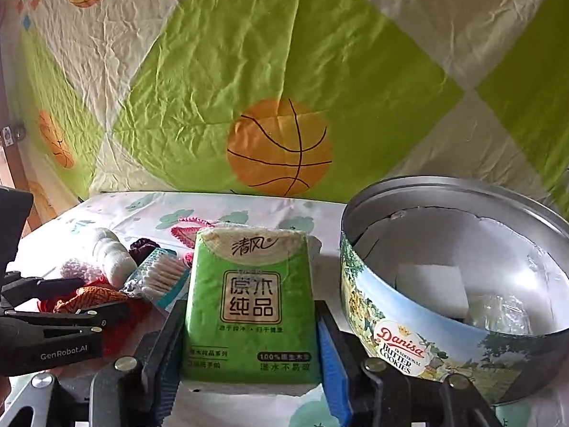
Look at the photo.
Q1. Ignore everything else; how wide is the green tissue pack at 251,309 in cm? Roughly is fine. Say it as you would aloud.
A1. Five centimetres

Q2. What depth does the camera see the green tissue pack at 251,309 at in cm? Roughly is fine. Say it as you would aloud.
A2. Ten centimetres

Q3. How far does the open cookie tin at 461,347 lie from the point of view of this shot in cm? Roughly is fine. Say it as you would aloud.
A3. Twelve centimetres

